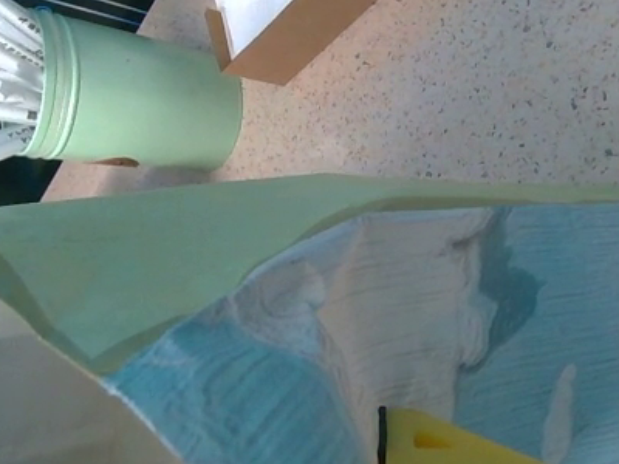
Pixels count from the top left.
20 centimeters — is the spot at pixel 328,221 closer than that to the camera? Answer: yes
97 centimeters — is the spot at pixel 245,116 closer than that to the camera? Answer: yes
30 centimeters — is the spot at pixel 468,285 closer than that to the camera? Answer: yes
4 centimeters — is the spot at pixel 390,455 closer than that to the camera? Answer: no
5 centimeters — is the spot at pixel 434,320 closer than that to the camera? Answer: no
